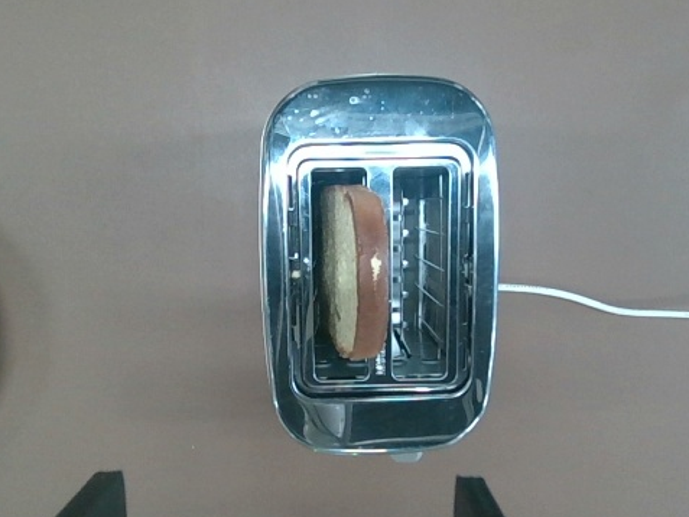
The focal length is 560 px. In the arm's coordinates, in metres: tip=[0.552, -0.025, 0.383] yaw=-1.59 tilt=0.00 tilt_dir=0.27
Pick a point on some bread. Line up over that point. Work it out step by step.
Bread: pixel (356, 257)
Spot straight below the gripper: (314, 339)
Gap right in the image ≈ 0.025 m
Gap up in the image ≈ 0.057 m
Image right, in the arm's axes = (cos(yaw), sin(yaw)) = (cos(-1.59), sin(-1.59)) = (-0.019, -1.000)
Image up, in the arm's axes = (-sin(yaw), cos(yaw)) = (1.000, -0.019)
Move = gap right × image right + gap up × image up = 0.025 × (-0.019, -1.000) + 0.057 × (1.000, -0.019) = (0.057, -0.026) m
Goal = tip + move = (0.552, -0.025) + (0.057, -0.026) = (0.609, -0.051) m
Distance to move = √(0.057² + (-0.026)²) = 0.063 m
Lined up already (within 0.02 m)? 0.063 ≥ 0.02, so no
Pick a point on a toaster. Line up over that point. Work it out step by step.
Toaster: pixel (408, 137)
Spot straight below the gripper: (314, 339)
Gap right in the image ≈ 0.061 m
Gap up in the image ≈ 0.129 m
Image right, in the arm's axes = (cos(yaw), sin(yaw)) = (cos(-1.59), sin(-1.59)) = (-0.019, -1.000)
Image up, in the arm's axes = (-sin(yaw), cos(yaw)) = (1.000, -0.019)
Move = gap right × image right + gap up × image up = 0.061 × (-0.019, -1.000) + 0.129 × (1.000, -0.019) = (0.128, -0.063) m
Goal = tip + move = (0.552, -0.025) + (0.128, -0.063) = (0.680, -0.088) m
Distance to move = √(0.128² + (-0.063)²) = 0.143 m
Lined up already (within 0.02 m)? 0.143 ≥ 0.02, so no
